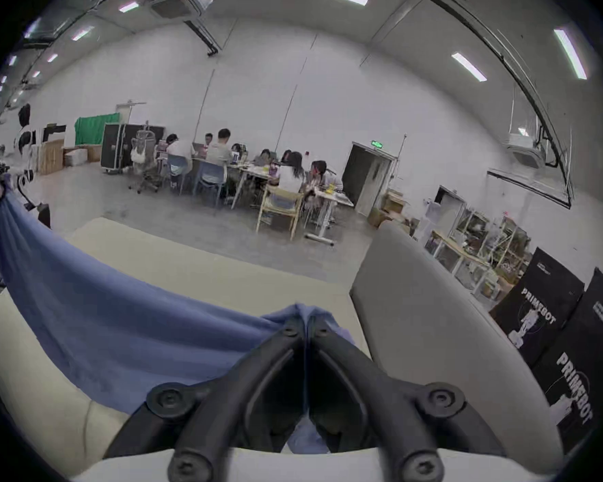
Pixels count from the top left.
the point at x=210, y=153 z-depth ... 2.6 m
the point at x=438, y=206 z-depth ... 3.8 m
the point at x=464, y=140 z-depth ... 5.0 m
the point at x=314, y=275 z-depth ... 2.2 m
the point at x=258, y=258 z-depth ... 2.2 m
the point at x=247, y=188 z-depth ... 4.0 m
